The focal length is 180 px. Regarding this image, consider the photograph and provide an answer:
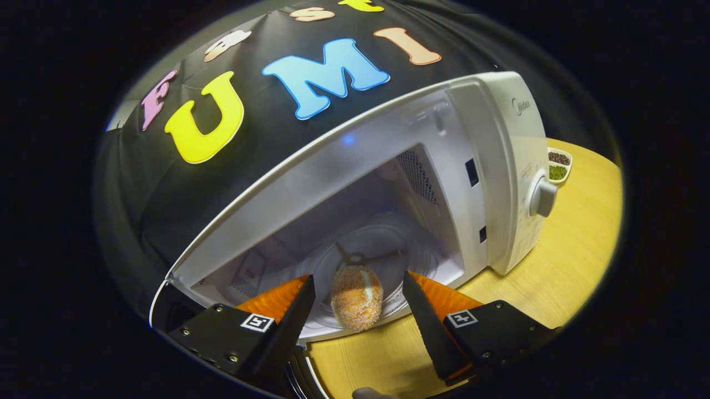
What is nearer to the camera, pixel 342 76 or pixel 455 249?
pixel 455 249

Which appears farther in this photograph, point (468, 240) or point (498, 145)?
point (468, 240)

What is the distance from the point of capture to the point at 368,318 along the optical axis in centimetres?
14.9

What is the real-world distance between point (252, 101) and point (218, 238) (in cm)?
53.6

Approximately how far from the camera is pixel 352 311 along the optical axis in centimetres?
15.1

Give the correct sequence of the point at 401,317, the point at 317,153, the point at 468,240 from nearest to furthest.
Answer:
the point at 317,153 → the point at 468,240 → the point at 401,317

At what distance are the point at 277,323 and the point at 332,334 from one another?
166mm

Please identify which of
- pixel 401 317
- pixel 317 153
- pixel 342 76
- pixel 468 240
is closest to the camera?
pixel 317 153

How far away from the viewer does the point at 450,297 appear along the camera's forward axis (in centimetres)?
8.8

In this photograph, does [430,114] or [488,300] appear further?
[488,300]

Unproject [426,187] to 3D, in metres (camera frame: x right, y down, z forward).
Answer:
(0.058, -0.016, 0.137)

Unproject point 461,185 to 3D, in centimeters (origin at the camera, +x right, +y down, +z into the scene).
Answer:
(7.6, -1.5, 11.1)

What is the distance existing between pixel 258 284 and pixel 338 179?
24.0 centimetres

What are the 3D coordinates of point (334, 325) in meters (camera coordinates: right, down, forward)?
(-0.028, 0.176, 0.174)

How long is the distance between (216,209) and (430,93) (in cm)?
65.5

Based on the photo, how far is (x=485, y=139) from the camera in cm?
8.5

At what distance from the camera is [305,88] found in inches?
16.06

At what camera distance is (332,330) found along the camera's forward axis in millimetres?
170

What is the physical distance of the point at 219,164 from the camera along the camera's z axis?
41.8cm

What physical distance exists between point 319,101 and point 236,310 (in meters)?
0.549

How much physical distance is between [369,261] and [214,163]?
550 millimetres

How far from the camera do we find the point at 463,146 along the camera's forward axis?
96mm

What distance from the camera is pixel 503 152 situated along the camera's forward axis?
0.078 meters
